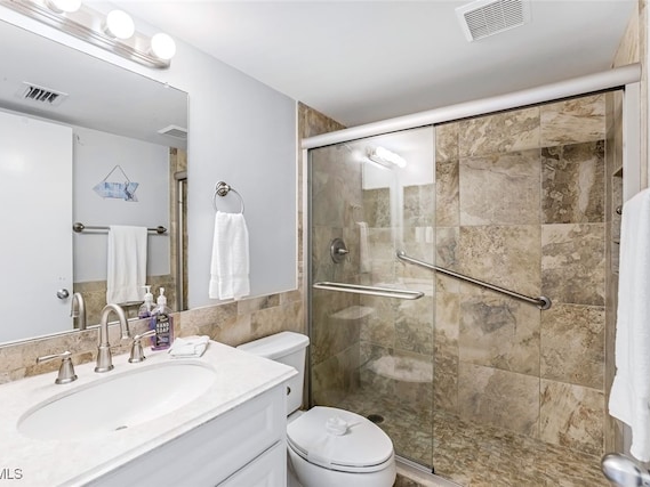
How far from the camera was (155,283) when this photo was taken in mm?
1323

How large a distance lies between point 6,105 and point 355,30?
1.27m

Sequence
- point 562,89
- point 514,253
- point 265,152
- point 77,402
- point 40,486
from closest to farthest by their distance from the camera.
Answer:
point 40,486 → point 77,402 → point 562,89 → point 265,152 → point 514,253

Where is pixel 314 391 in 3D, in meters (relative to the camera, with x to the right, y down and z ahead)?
(-0.07, 0.97, 2.13)

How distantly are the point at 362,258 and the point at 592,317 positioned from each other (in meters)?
1.33

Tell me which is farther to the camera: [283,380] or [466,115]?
[466,115]

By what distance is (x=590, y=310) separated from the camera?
196 cm

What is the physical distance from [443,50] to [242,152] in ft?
3.50

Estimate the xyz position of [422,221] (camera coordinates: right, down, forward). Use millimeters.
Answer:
(543, -122, 1885)

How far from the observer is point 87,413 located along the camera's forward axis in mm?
952

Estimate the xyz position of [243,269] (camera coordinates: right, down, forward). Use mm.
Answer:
(-401, 129, 1592)

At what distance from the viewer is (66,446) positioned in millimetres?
673

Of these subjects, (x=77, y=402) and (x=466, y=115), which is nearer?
(x=77, y=402)

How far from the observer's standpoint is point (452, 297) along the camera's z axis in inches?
92.4

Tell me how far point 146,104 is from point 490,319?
2.32 meters

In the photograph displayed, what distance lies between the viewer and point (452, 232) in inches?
92.5

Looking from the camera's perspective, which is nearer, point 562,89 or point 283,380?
point 283,380

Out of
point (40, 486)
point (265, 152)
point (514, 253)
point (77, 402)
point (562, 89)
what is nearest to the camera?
point (40, 486)

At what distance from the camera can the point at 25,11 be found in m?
0.98

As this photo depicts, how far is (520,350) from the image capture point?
7.11 feet

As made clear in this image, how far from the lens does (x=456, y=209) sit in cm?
234

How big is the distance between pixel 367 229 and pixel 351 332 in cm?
70

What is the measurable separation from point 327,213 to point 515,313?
4.49ft
